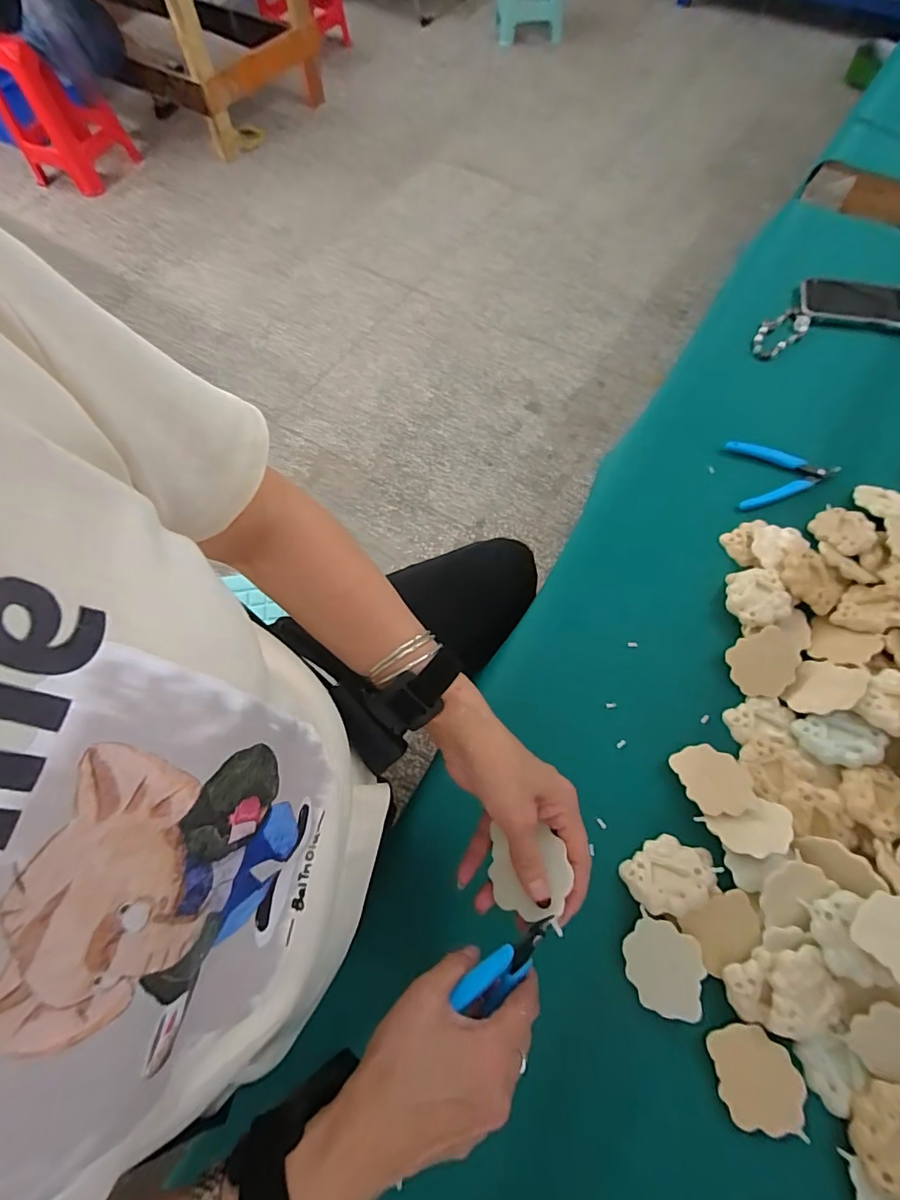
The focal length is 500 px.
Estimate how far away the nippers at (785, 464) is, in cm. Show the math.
Edges: (722, 447), (838, 471)
Real size ~ 13.8 cm
Size in pixels = sqrt((838 - 722)**2 + (471 - 447)**2) = 118 px
Depth = focal length * real size / size in pixels = 500 * 13.8 / 118 = 58.5 cm
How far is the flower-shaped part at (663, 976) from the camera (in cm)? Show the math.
Edges: (665, 919), (665, 1019)
Real size ~ 7.8 cm
Size in pixels = 1019 - 919 = 100 px
Depth = focal length * real size / size in pixels = 500 * 7.8 / 100 = 39.0 cm
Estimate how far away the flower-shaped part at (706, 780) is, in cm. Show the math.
Edges: (690, 746), (737, 817)
Real size ~ 7.5 cm
Size in pixels = sqrt((737 - 690)**2 + (817 - 746)**2) = 85 px
Depth = focal length * real size / size in pixels = 500 * 7.5 / 85 = 44.1 cm
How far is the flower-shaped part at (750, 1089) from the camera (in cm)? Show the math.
Edges: (745, 1024), (774, 1138)
Real size ~ 8.5 cm
Size in pixels = sqrt((774 - 745)**2 + (1138 - 1024)**2) = 118 px
Depth = focal length * real size / size in pixels = 500 * 8.5 / 118 = 36.0 cm
